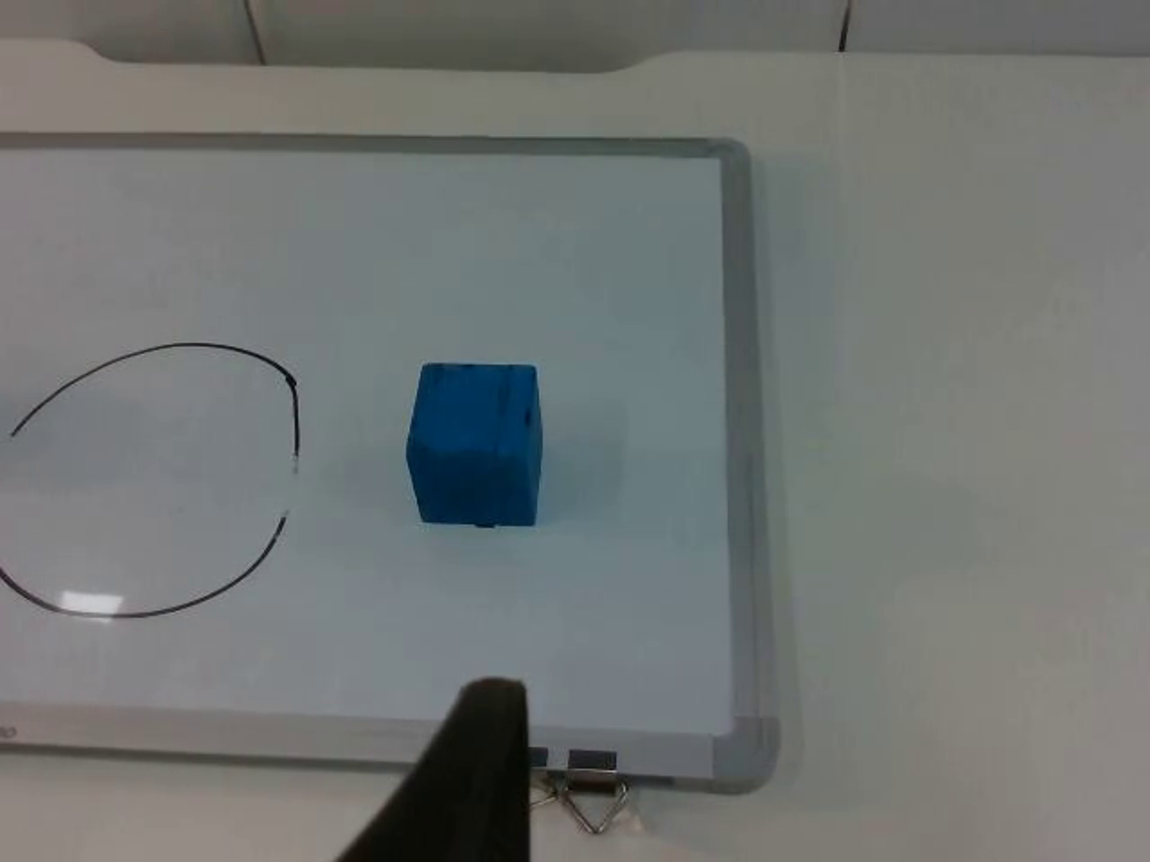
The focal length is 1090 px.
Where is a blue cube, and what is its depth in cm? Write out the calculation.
Location: (477, 422)
Opposite edges: (472, 523), (476, 365)
Apparent span = sqrt((476 - 472)^2 + (523 - 365)^2) = 158 px
Actual span ≈ 6.7 cm
Depth = focal length * actual span / apparent span = 1090 * 6.7 / 158 = 46.2 cm
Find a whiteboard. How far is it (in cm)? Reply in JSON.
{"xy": [218, 548], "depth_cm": 46.9}
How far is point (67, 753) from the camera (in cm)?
41.8
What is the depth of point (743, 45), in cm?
73.1
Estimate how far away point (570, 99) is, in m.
0.683
